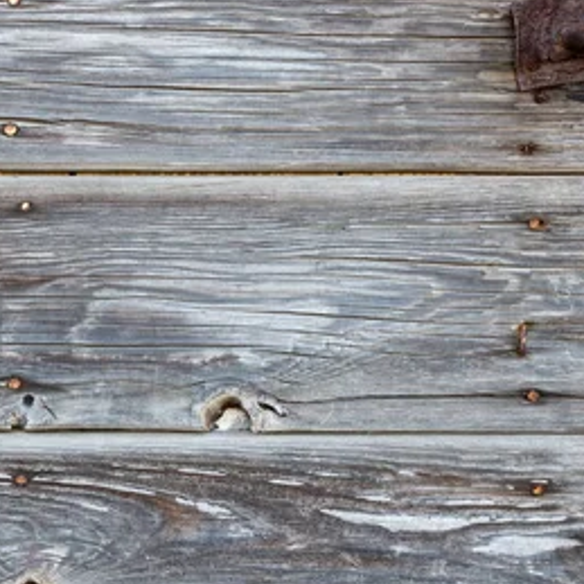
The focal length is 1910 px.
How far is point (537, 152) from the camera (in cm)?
117.3
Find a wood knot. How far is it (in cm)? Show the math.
Pixel: (240, 413)
Endpoints: (201, 413), (285, 411)
Apparent size = sqrt((285 - 201)^2 + (413 - 411)^2) = 84 px
Real size: about 5.2 cm
Distance = focal length * real size / apparent size = 1910 * 5.2 / 84 = 118.2 cm
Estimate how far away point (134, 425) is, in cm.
117.9
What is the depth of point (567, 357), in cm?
117.5
